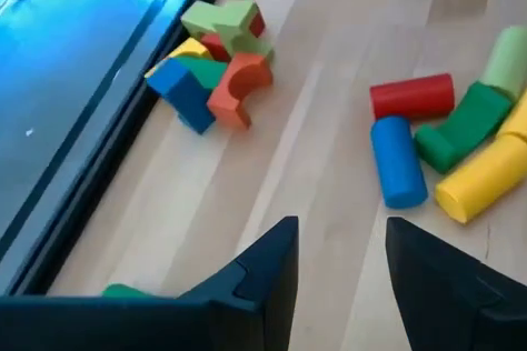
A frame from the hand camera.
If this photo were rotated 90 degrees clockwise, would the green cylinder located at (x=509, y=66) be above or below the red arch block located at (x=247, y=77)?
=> below
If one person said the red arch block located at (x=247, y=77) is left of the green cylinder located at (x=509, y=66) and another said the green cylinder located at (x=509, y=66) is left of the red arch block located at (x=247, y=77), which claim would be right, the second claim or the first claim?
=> the first claim
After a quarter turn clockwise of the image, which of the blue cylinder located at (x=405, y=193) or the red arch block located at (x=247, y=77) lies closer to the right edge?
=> the red arch block
